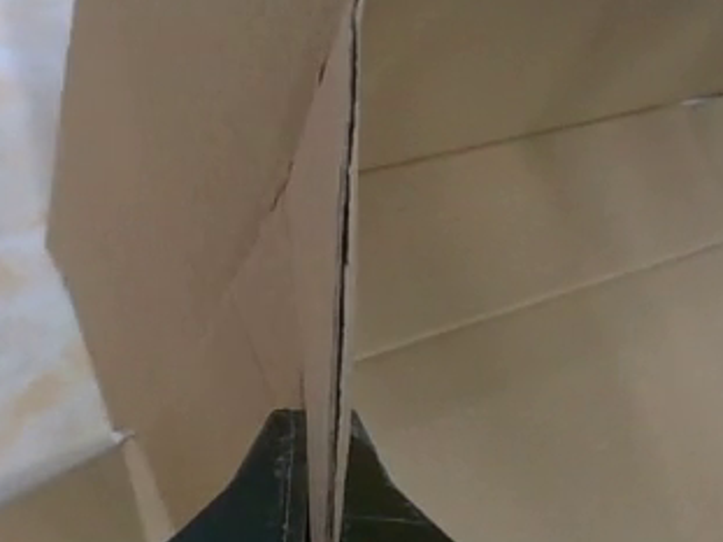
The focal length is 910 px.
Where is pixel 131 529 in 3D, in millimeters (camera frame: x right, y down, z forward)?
(-63, 70, 241)

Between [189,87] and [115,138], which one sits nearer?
[189,87]

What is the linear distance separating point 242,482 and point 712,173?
1.004 ft

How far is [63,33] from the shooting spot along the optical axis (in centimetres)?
27.4

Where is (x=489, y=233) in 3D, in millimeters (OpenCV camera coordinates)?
(44, -12, 317)

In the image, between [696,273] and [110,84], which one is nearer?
[110,84]

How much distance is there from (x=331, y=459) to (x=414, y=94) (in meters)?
0.173

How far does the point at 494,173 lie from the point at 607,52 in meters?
0.056

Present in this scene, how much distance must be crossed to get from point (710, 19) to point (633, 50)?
0.085 feet

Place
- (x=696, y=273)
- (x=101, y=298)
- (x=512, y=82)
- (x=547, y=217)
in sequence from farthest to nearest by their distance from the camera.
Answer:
(x=696, y=273) > (x=547, y=217) > (x=512, y=82) > (x=101, y=298)

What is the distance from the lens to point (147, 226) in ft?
0.585

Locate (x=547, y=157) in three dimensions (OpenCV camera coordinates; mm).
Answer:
(67, -41, 336)

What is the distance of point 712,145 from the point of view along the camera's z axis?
14.52 inches

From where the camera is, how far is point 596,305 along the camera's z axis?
0.328 metres

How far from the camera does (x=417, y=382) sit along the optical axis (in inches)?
11.42

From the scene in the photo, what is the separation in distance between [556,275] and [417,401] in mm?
73

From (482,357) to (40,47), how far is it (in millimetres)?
169

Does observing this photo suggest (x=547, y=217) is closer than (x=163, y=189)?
No

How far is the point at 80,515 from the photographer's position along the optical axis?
0.237 meters

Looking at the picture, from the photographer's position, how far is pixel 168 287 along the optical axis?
180 mm

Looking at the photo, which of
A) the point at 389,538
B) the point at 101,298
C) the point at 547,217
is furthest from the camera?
the point at 547,217

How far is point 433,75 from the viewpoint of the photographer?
26.4cm

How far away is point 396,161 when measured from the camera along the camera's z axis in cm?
30.9
